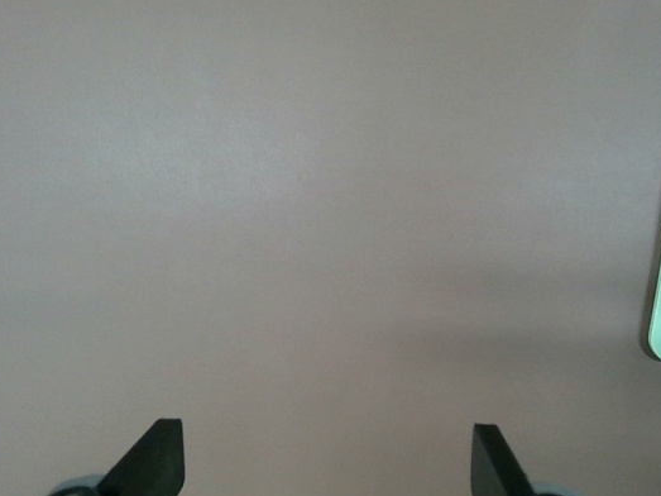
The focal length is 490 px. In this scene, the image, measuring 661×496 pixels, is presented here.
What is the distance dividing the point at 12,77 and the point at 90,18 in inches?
4.67

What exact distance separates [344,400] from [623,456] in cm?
37.2

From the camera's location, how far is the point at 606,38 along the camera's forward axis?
0.571 m

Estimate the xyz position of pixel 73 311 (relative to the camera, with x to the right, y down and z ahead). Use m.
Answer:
(-0.322, 0.081, 0.629)

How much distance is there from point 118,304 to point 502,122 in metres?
0.525

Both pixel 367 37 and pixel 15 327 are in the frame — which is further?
pixel 15 327

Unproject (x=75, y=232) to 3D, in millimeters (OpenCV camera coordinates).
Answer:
(-314, -19, 622)

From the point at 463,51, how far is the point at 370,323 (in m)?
0.347

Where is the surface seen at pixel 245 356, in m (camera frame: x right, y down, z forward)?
(-0.106, 0.137, 0.622)

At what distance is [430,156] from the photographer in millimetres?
592

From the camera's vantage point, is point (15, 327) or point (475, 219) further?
point (15, 327)

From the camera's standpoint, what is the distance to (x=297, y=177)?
23.74 inches

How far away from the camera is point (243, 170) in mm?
606

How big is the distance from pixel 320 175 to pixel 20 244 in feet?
1.252

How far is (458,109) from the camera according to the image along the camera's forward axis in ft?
1.926

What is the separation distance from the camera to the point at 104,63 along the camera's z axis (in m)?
0.605

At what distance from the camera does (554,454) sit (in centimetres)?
60.8

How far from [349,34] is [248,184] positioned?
214 millimetres

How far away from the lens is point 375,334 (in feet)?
2.003

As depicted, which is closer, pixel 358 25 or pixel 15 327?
pixel 358 25

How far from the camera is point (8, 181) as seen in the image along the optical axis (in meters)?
0.621
